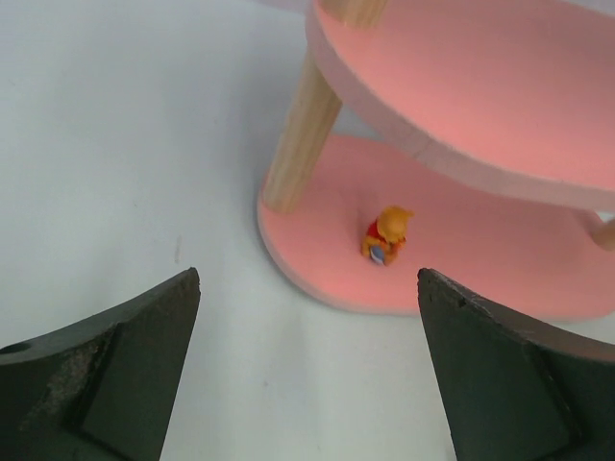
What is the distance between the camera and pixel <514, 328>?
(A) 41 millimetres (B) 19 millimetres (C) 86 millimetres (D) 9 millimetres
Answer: C
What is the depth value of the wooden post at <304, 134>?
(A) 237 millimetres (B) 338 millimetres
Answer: A
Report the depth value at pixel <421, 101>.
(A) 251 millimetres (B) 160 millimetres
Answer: B
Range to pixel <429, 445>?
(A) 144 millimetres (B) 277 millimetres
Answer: B
